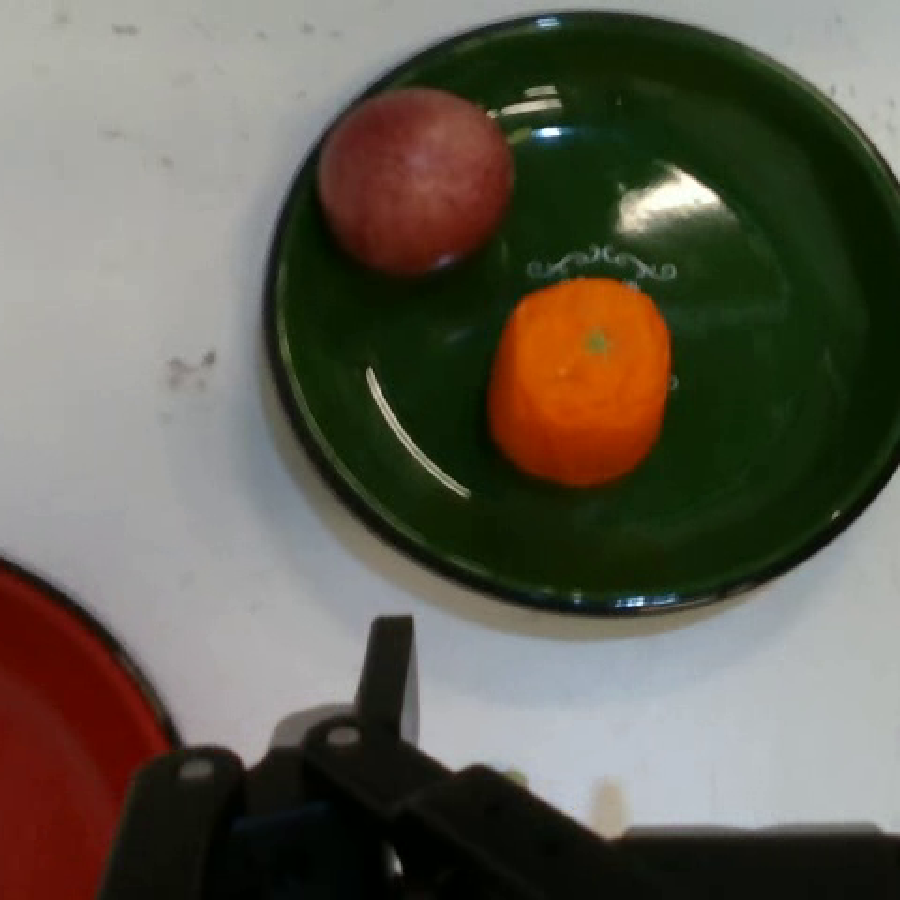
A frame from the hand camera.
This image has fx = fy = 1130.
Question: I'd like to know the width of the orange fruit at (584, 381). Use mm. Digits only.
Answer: 58

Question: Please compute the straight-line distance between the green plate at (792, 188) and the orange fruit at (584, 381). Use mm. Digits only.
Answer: 135

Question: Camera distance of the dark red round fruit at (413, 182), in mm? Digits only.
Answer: 368

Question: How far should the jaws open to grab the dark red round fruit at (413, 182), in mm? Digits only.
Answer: 65

